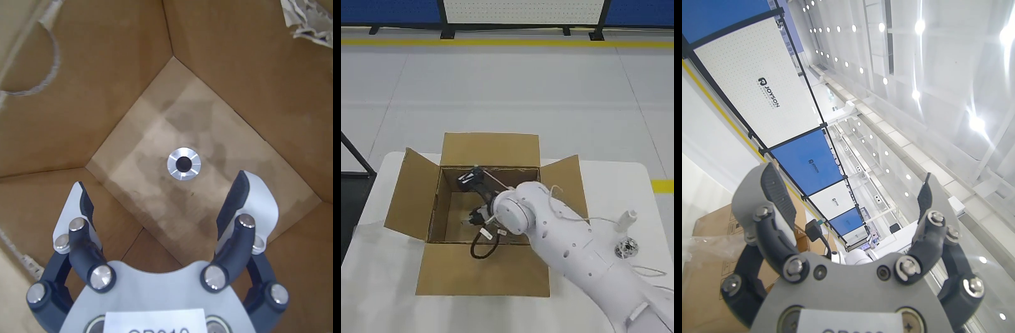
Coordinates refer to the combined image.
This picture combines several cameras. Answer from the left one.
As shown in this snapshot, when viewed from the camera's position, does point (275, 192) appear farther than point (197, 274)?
Yes

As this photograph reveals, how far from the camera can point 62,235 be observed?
3.05 inches

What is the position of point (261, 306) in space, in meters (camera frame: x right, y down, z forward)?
(0.038, 0.057, 0.057)

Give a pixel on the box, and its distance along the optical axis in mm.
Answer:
(72, 104), 142 mm

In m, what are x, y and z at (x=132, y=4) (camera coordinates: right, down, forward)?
(-0.027, -0.125, 0.108)

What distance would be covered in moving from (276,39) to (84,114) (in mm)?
176

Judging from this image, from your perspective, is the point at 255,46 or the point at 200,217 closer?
the point at 255,46

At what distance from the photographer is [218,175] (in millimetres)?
214

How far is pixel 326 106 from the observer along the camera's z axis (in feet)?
0.287

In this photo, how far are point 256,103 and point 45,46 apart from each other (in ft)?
0.584

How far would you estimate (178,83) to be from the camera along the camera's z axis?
0.676ft

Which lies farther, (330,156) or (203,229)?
(203,229)

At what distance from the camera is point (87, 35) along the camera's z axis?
0.345 ft

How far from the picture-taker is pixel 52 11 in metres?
0.079

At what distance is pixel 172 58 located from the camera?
0.202m

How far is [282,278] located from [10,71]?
0.997 ft

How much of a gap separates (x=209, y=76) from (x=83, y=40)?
5.15 inches

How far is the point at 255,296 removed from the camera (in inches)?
2.53
